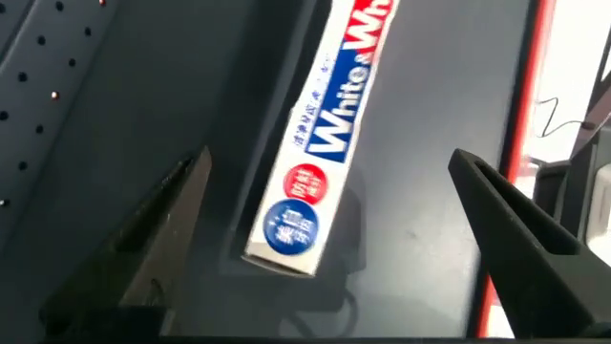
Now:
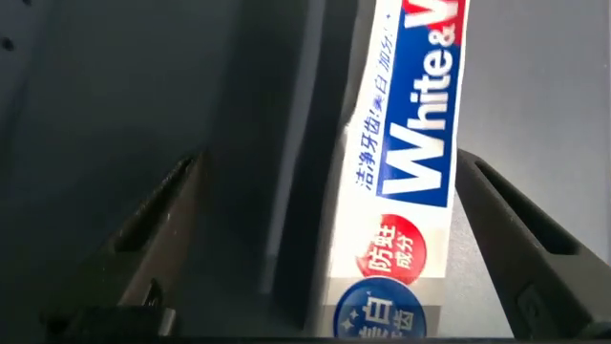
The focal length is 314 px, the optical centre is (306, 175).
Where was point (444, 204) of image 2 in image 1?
[343, 162]
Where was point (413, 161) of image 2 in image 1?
[331, 134]
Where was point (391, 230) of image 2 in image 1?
[309, 173]
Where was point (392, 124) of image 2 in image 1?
[323, 110]
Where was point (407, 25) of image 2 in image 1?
[344, 48]
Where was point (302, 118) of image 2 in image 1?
[278, 104]
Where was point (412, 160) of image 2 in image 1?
[331, 133]
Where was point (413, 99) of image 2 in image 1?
[339, 96]
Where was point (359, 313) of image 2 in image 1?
[279, 217]
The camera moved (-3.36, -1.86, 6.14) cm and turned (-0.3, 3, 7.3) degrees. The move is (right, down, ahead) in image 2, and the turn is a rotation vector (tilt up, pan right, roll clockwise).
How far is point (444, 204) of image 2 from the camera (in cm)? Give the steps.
Match in image 1: (343, 162)
Lens distortion: small
With the camera's turn undone = (343, 162) rotated by (0.3, -3, -7.3) degrees = (324, 157)
Shift in x = 324 − 444 = -120 px
Pixels from centre = 324 − 306 = 18 px
Depth = (focal length × move right − pixels from centre × move ahead) ÷ shift = (314 × (-3.36) − 18 × 6.14) ÷ (-120) = (-1055.04 − 110.52) ÷ (-120) = -1165.56 ÷ (-120) = 9.7 cm
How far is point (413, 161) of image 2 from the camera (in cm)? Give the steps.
Match in image 1: (331, 134)
Lens distortion: small
With the camera's turn undone = (331, 134) rotated by (0.3, -3, -7.3) degrees = (309, 131)
Shift in x = 309 − 413 = -104 px
Pixels from centre = 309 − 306 = 3 px
Depth = (focal length × move right − pixels from centre × move ahead) ÷ shift = (314 × (-3.36) − 3 × 6.14) ÷ (-104) = (-1055.04 − 18.42) ÷ (-104) = -1073.46 ÷ (-104) = 10.3 cm
